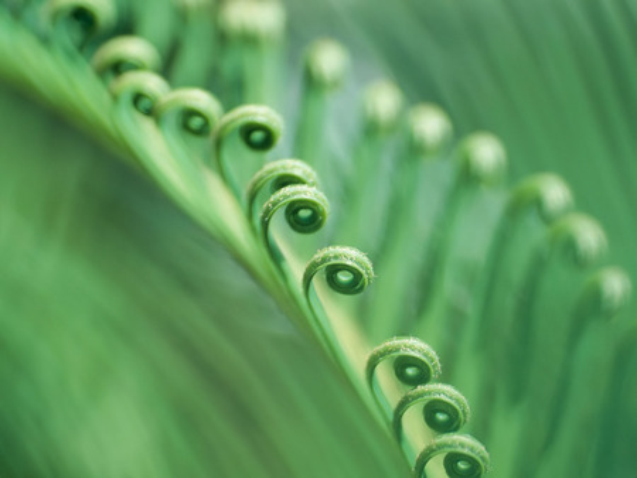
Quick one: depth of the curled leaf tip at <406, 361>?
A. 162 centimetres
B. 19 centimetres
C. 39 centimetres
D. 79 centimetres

B. 19 centimetres

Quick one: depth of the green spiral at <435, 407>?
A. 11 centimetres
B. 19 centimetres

B. 19 centimetres

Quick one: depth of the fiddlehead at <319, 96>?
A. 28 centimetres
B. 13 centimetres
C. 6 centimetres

A. 28 centimetres

